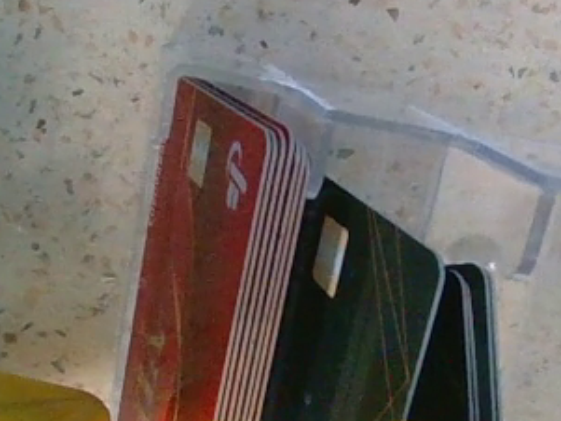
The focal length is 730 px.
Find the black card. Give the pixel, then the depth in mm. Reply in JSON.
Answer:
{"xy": [342, 330], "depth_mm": 105}

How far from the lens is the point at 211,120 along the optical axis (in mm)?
125

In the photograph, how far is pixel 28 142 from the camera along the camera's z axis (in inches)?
6.17

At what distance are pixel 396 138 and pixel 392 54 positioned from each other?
0.059 feet

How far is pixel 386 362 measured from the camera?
9.6cm

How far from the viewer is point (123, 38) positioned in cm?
15.1

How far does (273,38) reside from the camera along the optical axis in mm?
151

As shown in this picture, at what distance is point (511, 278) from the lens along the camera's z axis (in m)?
0.168

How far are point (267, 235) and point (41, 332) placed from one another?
8.4 cm

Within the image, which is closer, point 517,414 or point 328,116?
point 328,116

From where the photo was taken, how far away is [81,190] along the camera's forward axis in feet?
0.525

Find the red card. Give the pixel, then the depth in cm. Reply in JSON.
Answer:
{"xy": [189, 274], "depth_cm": 13.2}

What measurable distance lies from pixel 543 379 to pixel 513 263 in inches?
1.25

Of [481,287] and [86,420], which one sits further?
[86,420]

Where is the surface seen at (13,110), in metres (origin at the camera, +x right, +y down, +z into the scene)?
(-0.056, -0.021, 0.155)

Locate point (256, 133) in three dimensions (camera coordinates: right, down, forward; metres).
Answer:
(-0.004, -0.012, 0.109)

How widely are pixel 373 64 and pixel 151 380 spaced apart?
0.079 m

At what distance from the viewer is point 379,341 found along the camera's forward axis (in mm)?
98

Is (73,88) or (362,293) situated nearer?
(362,293)
